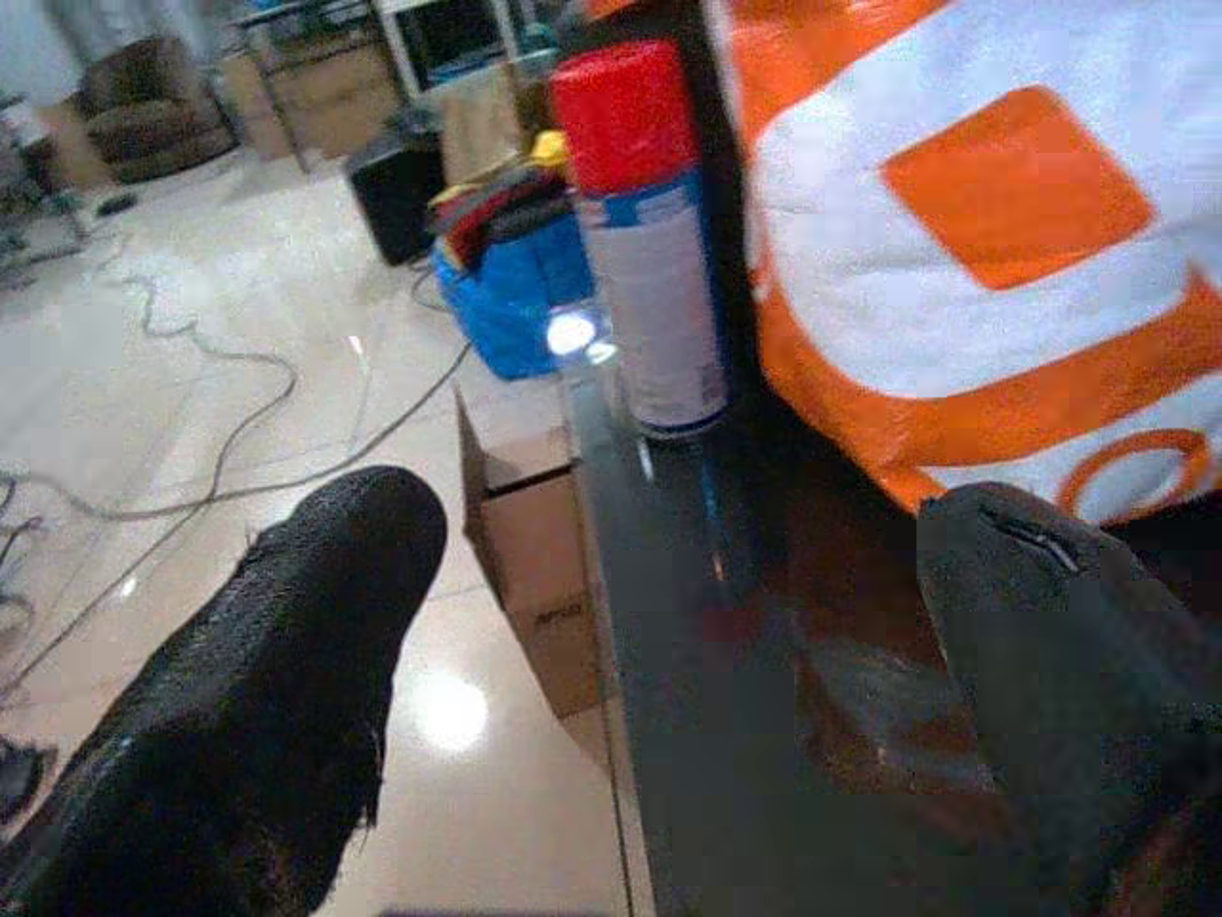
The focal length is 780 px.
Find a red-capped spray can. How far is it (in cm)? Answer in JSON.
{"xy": [621, 106], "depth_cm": 33.5}
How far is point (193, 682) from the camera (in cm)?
6.1
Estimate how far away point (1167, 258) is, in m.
0.242
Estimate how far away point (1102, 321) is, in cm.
25.5
